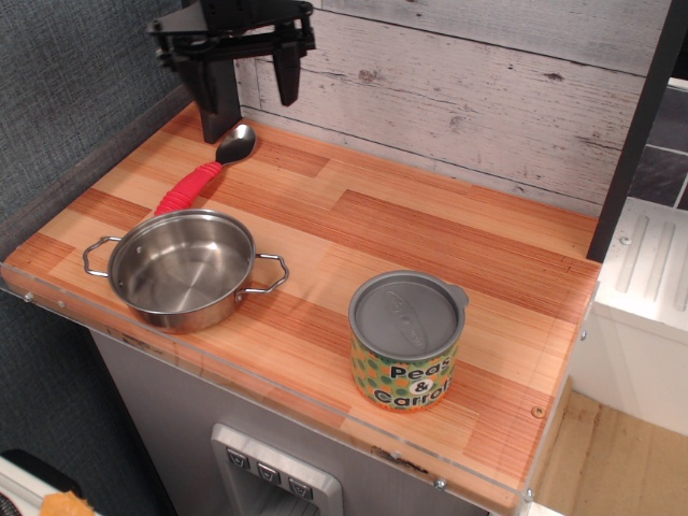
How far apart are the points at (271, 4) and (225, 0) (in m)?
0.04
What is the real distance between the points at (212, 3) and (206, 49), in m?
0.04
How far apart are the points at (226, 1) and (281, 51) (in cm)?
4.6
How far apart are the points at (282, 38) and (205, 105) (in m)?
0.07
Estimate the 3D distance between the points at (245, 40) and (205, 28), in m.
0.03
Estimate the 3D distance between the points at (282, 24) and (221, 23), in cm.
4.1
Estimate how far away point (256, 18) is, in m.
0.41
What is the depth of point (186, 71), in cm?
42.1
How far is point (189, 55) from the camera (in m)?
0.41
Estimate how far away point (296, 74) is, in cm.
43.5
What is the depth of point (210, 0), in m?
0.39
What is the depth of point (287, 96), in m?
0.45
